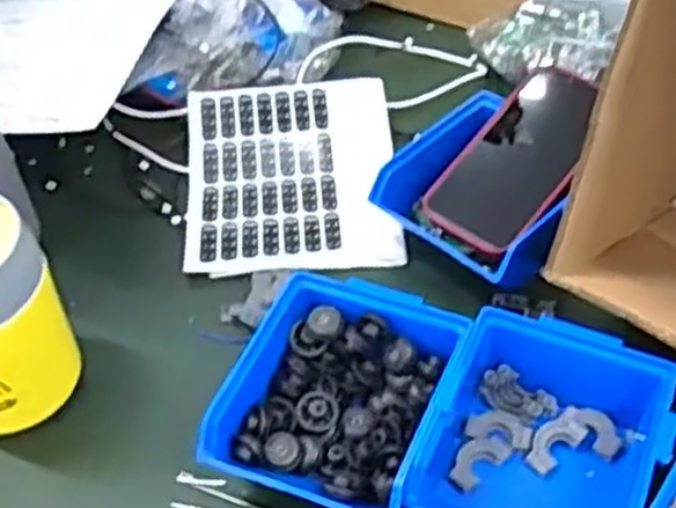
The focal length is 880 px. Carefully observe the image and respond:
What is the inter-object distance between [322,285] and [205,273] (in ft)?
0.422

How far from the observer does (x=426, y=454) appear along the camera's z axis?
1.469 ft

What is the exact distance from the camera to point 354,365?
533 mm

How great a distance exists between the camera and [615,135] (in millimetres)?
476

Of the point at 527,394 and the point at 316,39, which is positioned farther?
the point at 316,39

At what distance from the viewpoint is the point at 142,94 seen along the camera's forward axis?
0.738m

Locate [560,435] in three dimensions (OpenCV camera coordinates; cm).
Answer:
(13.2, 10.8, 50.8)

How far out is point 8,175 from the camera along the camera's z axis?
0.610m

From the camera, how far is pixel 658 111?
0.508m

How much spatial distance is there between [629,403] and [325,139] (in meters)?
0.327

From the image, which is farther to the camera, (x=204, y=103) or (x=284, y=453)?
(x=204, y=103)

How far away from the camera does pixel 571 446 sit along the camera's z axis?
507mm

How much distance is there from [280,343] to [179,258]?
0.492 feet

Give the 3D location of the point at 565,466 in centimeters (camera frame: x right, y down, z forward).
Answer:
(13.4, 12.6, 50.4)

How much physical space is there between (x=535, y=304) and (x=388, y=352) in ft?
0.409

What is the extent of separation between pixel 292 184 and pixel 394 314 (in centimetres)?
20.0

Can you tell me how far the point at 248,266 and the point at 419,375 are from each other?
0.170 metres

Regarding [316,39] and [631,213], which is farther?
[316,39]

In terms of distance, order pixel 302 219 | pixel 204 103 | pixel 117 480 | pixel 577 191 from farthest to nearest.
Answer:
1. pixel 204 103
2. pixel 302 219
3. pixel 117 480
4. pixel 577 191

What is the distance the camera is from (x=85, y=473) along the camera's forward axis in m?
0.554

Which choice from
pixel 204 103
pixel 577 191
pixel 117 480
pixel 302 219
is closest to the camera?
pixel 577 191

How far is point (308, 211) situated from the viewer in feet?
2.193

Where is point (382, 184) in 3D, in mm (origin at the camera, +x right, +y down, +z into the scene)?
(31, -48, 612)
